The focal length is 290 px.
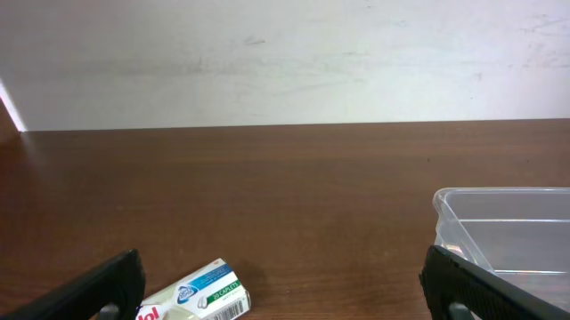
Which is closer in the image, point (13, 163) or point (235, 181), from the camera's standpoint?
point (235, 181)

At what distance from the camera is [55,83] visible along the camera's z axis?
58.5cm

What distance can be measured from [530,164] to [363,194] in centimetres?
29.9

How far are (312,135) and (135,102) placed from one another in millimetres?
377

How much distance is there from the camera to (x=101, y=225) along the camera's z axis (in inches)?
14.31

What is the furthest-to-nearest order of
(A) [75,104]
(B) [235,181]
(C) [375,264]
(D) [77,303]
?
(A) [75,104] > (B) [235,181] > (C) [375,264] > (D) [77,303]

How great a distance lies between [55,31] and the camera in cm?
54.0

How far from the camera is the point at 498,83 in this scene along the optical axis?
59.3cm

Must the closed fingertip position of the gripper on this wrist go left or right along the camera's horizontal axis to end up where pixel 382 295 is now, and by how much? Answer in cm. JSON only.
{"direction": "right", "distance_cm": 9.2}

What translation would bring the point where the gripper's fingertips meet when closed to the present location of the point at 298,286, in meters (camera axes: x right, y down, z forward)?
(0.013, 0.090, 0.187)

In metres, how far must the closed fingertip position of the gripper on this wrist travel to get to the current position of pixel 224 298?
0.171

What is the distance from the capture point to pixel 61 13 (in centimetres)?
52.6

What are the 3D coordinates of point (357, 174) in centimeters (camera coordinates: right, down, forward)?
(11.2, 2.2, 45.6)

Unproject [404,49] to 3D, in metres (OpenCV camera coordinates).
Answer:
(0.232, -0.218, 0.562)

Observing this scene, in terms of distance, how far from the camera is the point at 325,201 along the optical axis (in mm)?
399

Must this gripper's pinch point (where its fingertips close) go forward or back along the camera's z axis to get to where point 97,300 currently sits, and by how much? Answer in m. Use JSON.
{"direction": "back", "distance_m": 0.023}

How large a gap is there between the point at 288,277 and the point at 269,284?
2.0 cm

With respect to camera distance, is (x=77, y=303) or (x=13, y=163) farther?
(x=13, y=163)

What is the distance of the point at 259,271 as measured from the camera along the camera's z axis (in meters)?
0.299

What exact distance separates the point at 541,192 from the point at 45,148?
2.472 feet

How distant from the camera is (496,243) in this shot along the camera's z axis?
0.899 ft

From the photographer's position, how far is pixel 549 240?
272mm

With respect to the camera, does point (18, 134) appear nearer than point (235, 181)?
No

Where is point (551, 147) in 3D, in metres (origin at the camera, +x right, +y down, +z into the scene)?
(0.484, -0.025, 0.522)

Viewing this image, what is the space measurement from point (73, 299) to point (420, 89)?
2.139 feet

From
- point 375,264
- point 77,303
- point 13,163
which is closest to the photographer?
point 77,303

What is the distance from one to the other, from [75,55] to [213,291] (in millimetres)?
572
